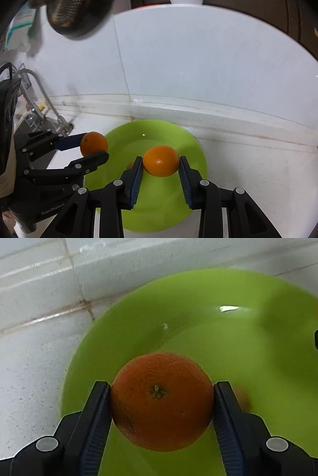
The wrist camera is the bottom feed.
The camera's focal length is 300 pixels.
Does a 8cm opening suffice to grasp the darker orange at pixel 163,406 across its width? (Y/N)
Y
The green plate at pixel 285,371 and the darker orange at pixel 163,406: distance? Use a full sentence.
A string stretched from the green plate at pixel 285,371 to the darker orange at pixel 163,406 would measure 13.3cm.
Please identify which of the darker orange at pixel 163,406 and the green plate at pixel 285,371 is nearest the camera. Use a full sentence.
Of the green plate at pixel 285,371 and the darker orange at pixel 163,406, the one nearer the lens is the darker orange.
